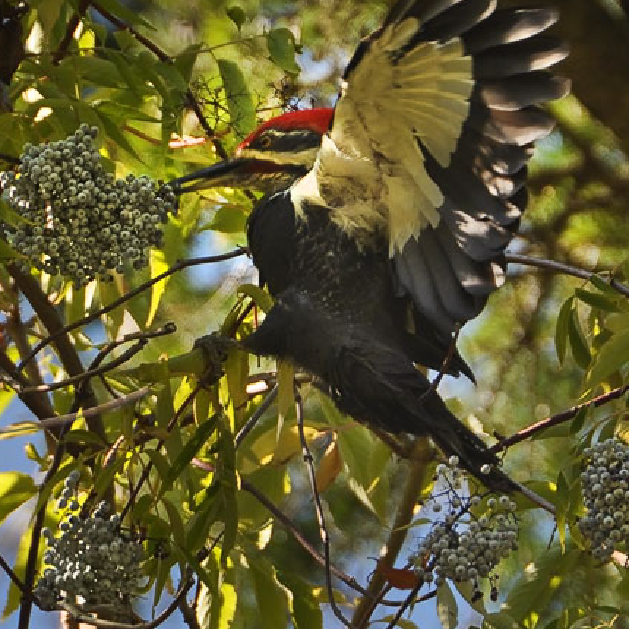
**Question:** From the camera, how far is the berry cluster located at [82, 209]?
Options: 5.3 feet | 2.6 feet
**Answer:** 5.3 feet

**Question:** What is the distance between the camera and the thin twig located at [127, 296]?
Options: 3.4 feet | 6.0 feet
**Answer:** 6.0 feet

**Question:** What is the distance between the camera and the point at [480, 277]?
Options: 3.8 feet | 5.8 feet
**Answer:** 5.8 feet

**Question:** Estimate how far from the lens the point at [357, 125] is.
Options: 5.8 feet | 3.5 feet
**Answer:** 5.8 feet

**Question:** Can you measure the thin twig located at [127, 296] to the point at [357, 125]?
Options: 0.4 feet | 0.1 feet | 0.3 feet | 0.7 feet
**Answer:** 0.7 feet

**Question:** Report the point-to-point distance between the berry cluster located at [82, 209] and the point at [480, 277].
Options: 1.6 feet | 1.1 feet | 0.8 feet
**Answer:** 1.1 feet

